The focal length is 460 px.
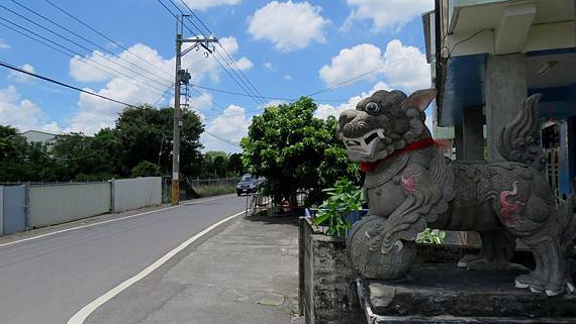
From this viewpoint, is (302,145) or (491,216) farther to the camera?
(302,145)

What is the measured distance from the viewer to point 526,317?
8.79ft

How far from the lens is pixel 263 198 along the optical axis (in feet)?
69.5

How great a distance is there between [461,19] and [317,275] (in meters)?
3.34

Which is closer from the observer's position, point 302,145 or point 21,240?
point 21,240

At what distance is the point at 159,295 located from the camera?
679 centimetres

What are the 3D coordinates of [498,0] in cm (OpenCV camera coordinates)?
(217, -167, 477)

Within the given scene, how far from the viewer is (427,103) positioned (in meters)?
3.10

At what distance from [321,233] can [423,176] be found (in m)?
1.88

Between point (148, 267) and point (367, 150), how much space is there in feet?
22.7

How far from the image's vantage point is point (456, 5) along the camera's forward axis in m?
4.87

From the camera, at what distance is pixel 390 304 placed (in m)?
2.69

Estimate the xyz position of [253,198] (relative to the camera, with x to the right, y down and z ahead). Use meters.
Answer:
(-1.54, 1.60, 20.41)

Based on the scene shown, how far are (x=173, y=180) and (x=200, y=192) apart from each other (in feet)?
32.9

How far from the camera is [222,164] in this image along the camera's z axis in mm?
62121

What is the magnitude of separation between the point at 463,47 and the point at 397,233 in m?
3.82

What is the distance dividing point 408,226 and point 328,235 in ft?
5.26

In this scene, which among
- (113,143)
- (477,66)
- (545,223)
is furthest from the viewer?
(113,143)

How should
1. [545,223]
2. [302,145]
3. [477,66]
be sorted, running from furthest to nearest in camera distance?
[302,145], [477,66], [545,223]

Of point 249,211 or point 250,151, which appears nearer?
point 250,151

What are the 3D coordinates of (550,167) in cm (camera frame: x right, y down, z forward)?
(659, 13, 1166)

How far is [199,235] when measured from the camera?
43.5 ft

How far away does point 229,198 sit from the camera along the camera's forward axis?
3372cm
